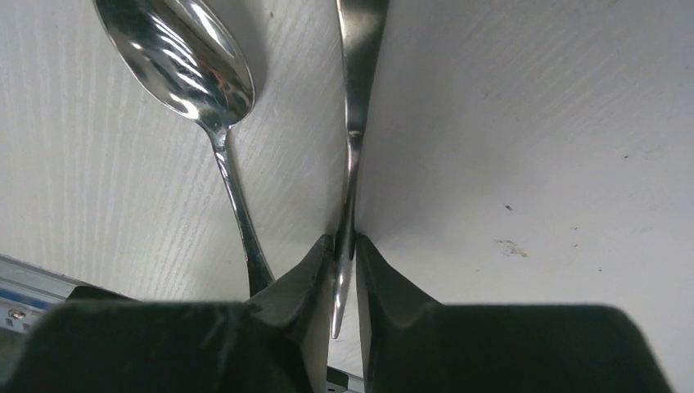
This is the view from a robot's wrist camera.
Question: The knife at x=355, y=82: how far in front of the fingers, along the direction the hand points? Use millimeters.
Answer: Looking down the gripper's axis, the fingertips are behind the knife at x=355, y=82 by 8 mm.

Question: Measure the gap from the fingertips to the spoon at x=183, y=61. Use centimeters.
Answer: The separation between the fingertips and the spoon at x=183, y=61 measures 8.9 cm.

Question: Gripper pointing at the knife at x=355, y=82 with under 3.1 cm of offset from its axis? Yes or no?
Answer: No

